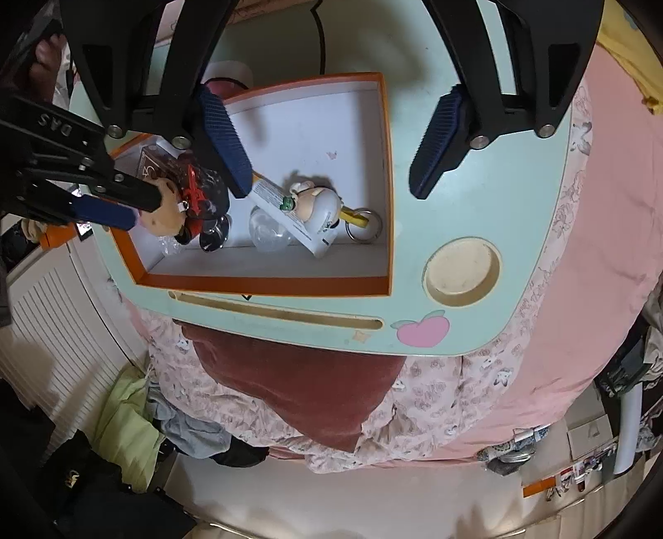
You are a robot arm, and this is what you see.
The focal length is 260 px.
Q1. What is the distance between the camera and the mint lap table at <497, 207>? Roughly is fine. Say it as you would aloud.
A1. eighteen centimetres

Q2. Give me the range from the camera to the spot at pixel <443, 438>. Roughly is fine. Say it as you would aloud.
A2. sixty-two centimetres

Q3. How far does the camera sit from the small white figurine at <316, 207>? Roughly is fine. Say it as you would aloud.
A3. eighteen centimetres

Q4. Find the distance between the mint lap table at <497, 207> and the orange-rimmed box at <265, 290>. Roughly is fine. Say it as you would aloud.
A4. twenty centimetres

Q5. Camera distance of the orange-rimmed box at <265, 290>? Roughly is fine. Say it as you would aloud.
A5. nineteen centimetres

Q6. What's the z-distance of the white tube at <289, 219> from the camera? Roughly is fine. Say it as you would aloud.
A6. nineteen centimetres

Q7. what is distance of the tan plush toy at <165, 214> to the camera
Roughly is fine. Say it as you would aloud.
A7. seventeen centimetres

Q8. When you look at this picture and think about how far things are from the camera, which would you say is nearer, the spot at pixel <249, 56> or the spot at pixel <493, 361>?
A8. the spot at pixel <249, 56>

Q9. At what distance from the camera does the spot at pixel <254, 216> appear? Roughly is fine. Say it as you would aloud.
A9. twenty-one centimetres

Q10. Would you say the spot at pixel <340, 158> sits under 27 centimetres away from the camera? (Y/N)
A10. Y

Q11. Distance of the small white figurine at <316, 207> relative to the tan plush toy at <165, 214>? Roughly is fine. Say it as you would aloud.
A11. twelve centimetres

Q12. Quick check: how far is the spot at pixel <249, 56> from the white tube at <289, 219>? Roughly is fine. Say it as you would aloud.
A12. fourteen centimetres

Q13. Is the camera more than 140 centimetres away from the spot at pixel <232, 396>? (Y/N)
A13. N

